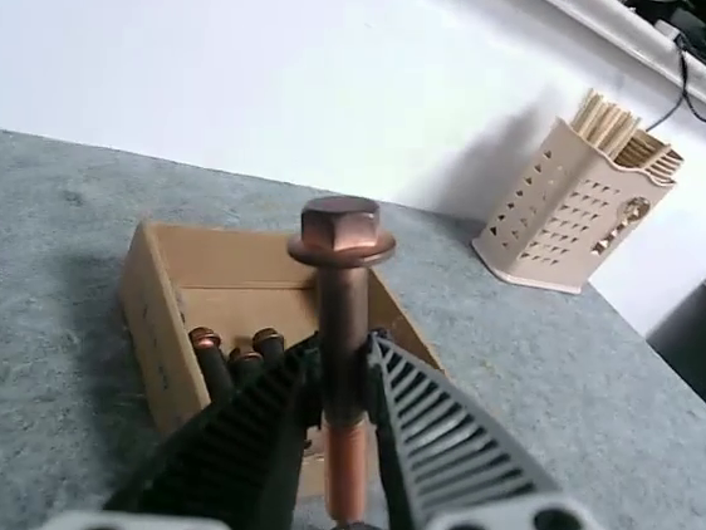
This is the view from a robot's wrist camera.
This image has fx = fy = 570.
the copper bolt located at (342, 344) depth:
112 mm
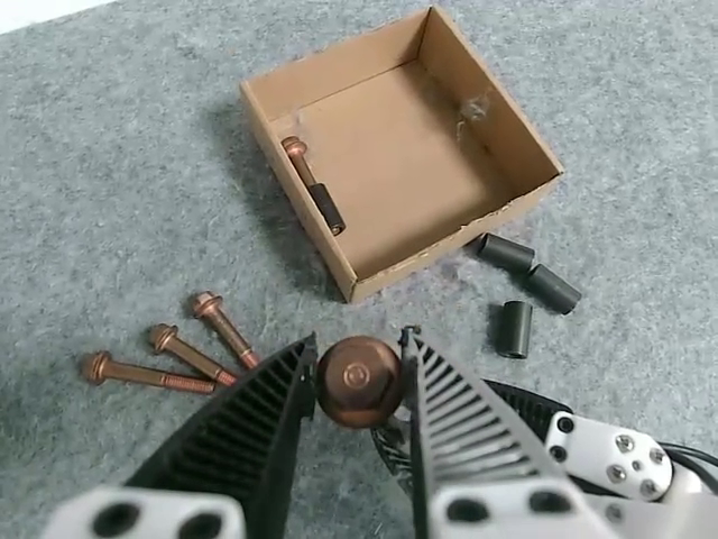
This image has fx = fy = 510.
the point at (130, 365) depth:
304 mm
